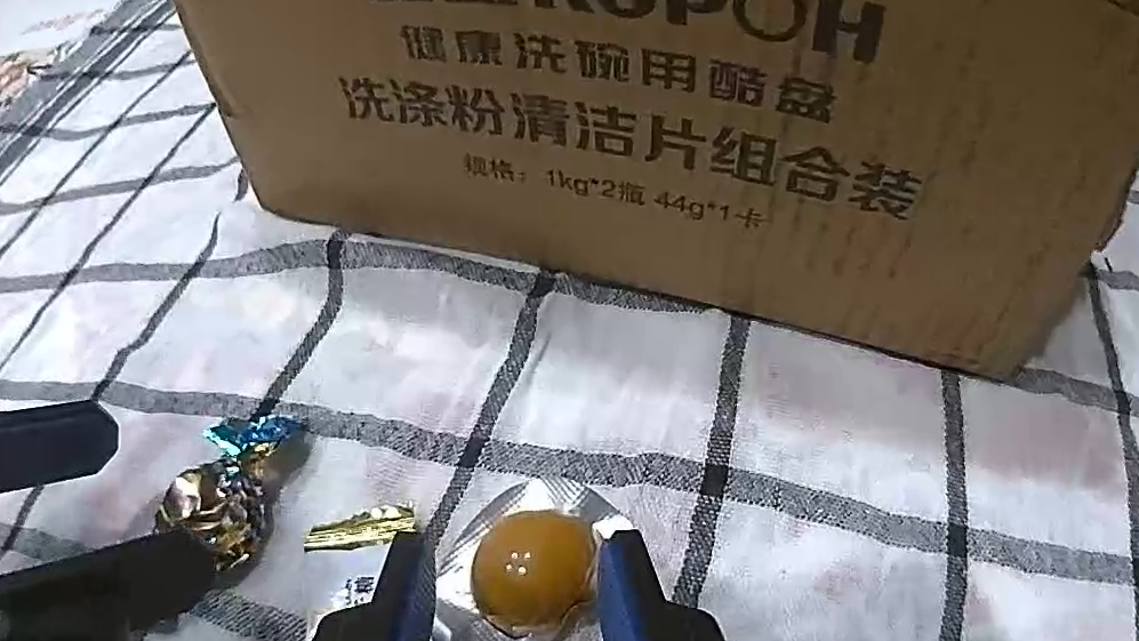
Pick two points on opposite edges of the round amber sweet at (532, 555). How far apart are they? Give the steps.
True size ≈ 2.3 cm
Opposite edges: (532, 511), (532, 626)
Size in the image = 626 − 511 = 115 px
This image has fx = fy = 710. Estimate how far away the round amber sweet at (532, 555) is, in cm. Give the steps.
Distance from the camera = focal length × true size ÷ size in the image = 710 × 2.3 ÷ 115 = 14.2 cm
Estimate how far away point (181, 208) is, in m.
0.23
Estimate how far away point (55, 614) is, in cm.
9.1
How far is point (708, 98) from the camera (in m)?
0.13
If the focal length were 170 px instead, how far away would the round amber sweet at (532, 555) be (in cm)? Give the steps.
Distance from the camera = focal length × true size ÷ size in the image = 170 × 2.3 ÷ 115 = 3.4 cm
